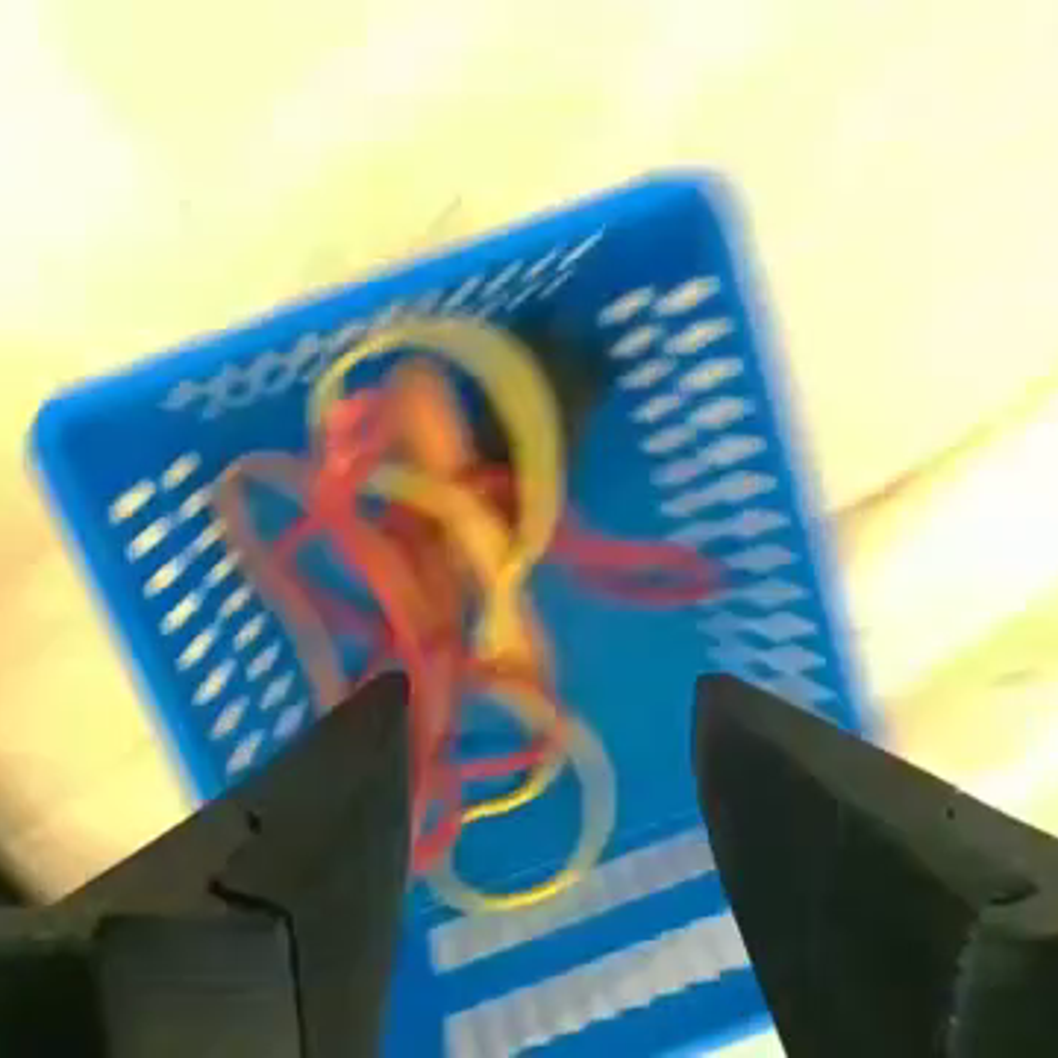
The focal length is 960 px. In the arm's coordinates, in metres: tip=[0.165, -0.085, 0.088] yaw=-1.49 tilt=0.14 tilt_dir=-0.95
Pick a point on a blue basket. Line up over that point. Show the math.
Blue basket: pixel (601, 974)
Spot straight below the gripper: (476, 529)
Gap right in the image ≈ 0.024 m
Gap up in the image ≈ -0.094 m
Image right, in the arm's axes = (cos(yaw), sin(yaw)) = (cos(-1.49), sin(-1.49)) = (0.081, -0.997)
Image up, in the arm's axes = (-sin(yaw), cos(yaw)) = (0.997, 0.081)
Move = gap right × image right + gap up × image up = 0.024 × (0.081, -0.997) + (-0.094) × (0.997, 0.081) = (-0.092, -0.032) m
Goal = tip + move = (0.165, -0.085) + (-0.092, -0.032) = (0.073, -0.117) m
Distance to move = √((-0.092)² + (-0.032)²) = 0.097 m
Already lined up (within 0.02 m)? 0.097 ≥ 0.02, so no
